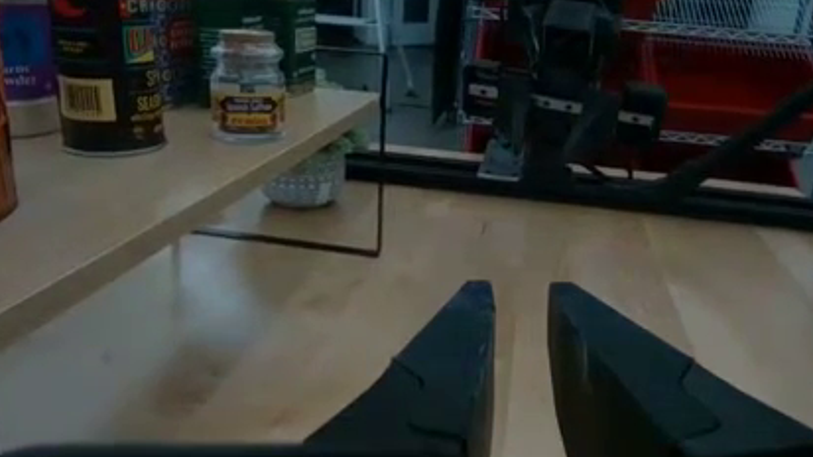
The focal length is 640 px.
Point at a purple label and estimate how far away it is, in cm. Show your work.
Pixel: (20, 18)
Endpoints: (22, 4), (32, 100)
Span in pixels = √((32 - 22)² + (100 - 4)²) = 97 px
Physical span ≈ 4.8 cm
Distance = focal length · physical span / span in pixels = 640 · 4.8 / 97 = 31.7 cm
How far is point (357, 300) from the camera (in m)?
0.50
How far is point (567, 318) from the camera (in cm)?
9.0
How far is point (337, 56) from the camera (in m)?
5.31
